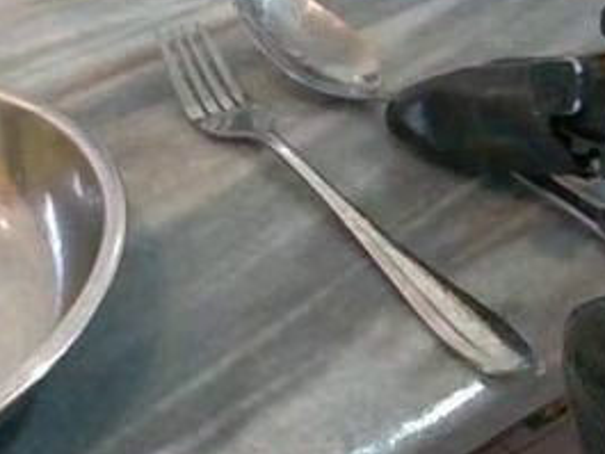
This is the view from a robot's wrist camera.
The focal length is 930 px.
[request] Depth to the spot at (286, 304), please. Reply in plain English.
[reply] The camera is separated from the spot at (286, 304) by 23.2 cm.
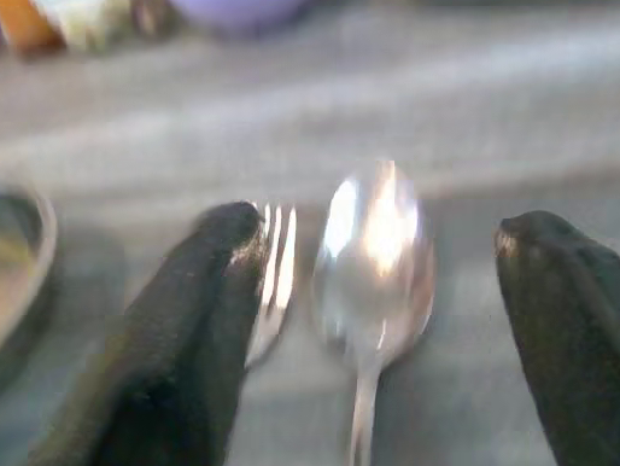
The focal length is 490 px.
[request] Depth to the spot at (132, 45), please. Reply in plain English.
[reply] The camera is separated from the spot at (132, 45) by 41.9 cm.
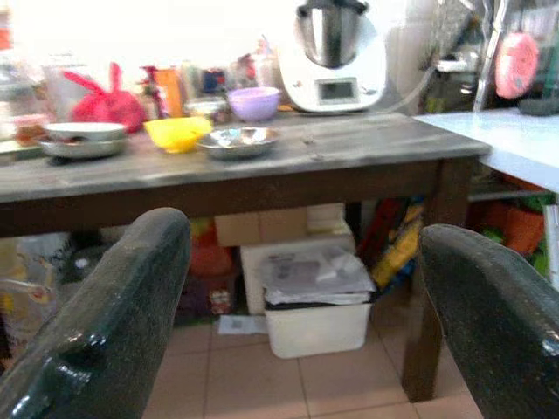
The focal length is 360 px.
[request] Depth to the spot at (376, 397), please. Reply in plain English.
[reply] The camera is separated from the spot at (376, 397) by 95.8 cm.
